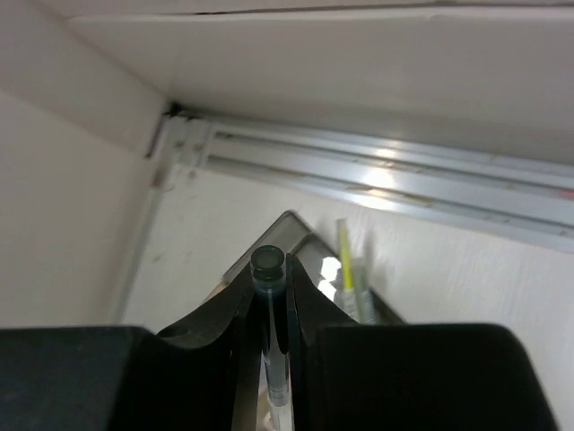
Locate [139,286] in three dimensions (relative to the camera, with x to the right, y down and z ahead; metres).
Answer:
(-0.168, 0.078, 0.398)

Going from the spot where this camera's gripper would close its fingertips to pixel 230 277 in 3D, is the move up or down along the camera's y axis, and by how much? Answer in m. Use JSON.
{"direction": "down", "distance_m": 0.027}

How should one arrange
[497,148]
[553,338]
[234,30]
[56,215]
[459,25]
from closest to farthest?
1. [459,25]
2. [234,30]
3. [553,338]
4. [497,148]
5. [56,215]

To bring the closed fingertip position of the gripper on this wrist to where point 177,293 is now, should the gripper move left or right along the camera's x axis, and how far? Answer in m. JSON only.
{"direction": "left", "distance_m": 0.114}

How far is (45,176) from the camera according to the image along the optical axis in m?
0.313

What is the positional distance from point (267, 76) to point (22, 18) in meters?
0.193

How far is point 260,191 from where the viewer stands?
0.365 metres

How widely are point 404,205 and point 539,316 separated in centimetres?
13.4

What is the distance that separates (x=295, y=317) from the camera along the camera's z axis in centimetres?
8.4

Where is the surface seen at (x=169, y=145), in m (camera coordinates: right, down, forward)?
(-0.148, -0.089, 0.438)

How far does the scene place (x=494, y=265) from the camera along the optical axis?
0.913 ft

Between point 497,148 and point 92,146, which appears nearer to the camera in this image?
point 497,148

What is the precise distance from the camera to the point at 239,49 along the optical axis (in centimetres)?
25.4

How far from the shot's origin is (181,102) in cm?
42.8

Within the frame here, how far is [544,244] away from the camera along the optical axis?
0.270m

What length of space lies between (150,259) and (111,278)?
0.053 m

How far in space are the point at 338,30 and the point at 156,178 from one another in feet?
0.986

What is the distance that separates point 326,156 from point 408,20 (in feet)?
0.630

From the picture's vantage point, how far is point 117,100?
1.184 feet

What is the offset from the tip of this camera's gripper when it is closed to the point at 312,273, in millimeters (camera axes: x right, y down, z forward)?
(27, 32, 177)

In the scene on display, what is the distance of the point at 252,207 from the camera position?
0.364 meters

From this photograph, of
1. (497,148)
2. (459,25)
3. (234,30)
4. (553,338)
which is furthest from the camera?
(497,148)

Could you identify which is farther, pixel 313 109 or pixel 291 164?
pixel 291 164

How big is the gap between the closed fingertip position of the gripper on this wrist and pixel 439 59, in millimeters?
154

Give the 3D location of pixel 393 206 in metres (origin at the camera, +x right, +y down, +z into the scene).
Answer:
(0.097, -0.011, 0.330)

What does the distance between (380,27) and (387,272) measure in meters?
0.193

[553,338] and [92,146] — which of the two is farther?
[92,146]
